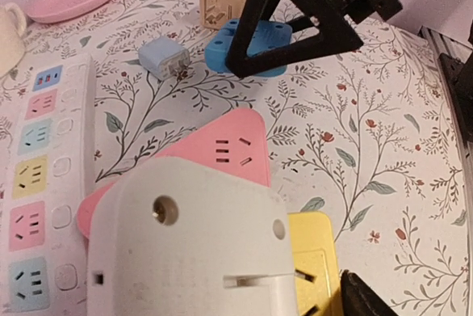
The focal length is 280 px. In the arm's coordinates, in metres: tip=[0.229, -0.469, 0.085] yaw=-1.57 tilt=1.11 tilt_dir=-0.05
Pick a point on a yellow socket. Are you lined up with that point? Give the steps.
Yellow socket: at (311, 270)
Spot straight below the gripper: (256, 288)
Offset right in the image ≈ 0.017 m
Offset up in the image ≈ 0.004 m
Image right, in the arm's axes = (cos(yaw), sin(yaw)) = (cos(-1.57), sin(-1.57)) = (0.001, -1.000)
Image up, in the arm's axes = (-sin(yaw), cos(yaw)) = (1.000, 0.001)
Move = offset right × image right + offset up × image up = 0.017 × (0.001, -1.000) + 0.004 × (1.000, 0.001) = (0.004, -0.017) m
Goal = tip + move = (0.229, -0.469) + (0.004, -0.017) = (0.233, -0.486) m
Distance to move = √(0.004² + (-0.017)²) = 0.017 m
Lined up (within 0.02 m)? 0.017 < 0.02, so yes
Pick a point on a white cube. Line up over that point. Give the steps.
White cube: at (193, 259)
Spot straight below the gripper: (256, 288)
Offset right in the image ≈ -0.017 m
Offset up in the image ≈ -0.003 m
Image right, in the arm's axes = (cos(yaw), sin(yaw)) = (cos(-1.57), sin(-1.57)) = (0.001, -1.000)
Image up, in the arm's axes = (-sin(yaw), cos(yaw)) = (1.000, 0.001)
Move = offset right × image right + offset up × image up = -0.017 × (0.001, -1.000) + (-0.003) × (1.000, 0.001) = (-0.003, 0.017) m
Goal = tip + move = (0.229, -0.469) + (-0.003, 0.017) = (0.226, -0.452) m
Distance to move = √((-0.003)² + 0.017²) = 0.017 m
Lined up before moving (within 0.02 m)? 0.017 < 0.02, so yes
